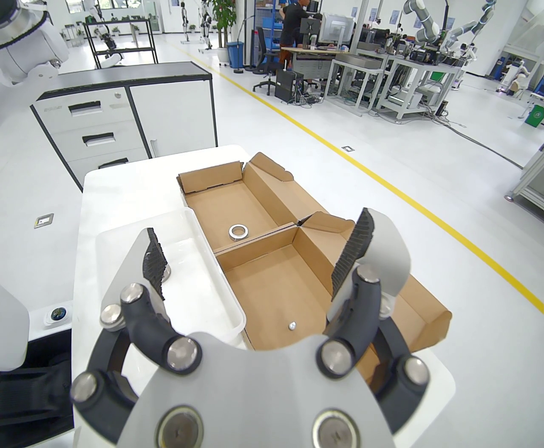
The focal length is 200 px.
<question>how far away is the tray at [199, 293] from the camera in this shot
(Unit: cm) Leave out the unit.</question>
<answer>43.5</answer>
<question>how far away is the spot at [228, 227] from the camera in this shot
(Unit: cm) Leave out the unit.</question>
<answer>56.7</answer>
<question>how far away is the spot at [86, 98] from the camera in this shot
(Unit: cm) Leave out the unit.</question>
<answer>83.0</answer>
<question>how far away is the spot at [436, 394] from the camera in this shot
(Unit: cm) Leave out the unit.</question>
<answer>33.1</answer>
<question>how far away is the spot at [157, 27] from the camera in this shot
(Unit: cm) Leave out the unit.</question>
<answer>505.8</answer>
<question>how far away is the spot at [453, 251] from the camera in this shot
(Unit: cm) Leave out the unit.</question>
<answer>141.0</answer>
